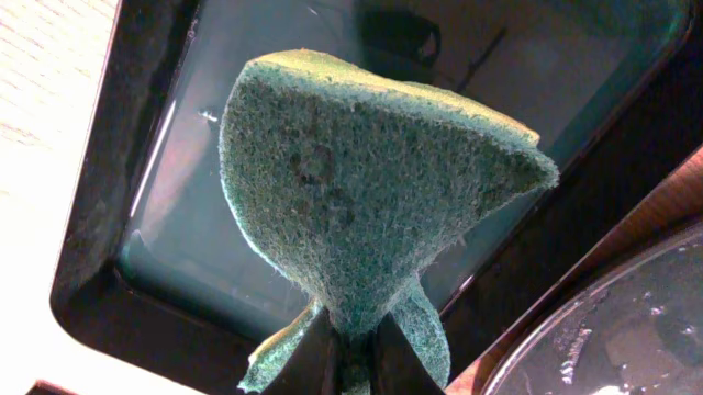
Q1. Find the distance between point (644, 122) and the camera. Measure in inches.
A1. 6 in

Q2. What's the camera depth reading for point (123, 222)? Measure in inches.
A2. 7 in

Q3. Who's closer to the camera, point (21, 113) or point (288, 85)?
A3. point (288, 85)

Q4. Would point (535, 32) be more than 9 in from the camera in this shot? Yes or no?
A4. no

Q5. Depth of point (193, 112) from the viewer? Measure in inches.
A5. 6 in

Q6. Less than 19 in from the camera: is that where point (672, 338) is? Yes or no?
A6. yes

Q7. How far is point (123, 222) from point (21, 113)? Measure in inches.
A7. 3 in

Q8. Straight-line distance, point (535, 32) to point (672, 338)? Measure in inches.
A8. 8 in

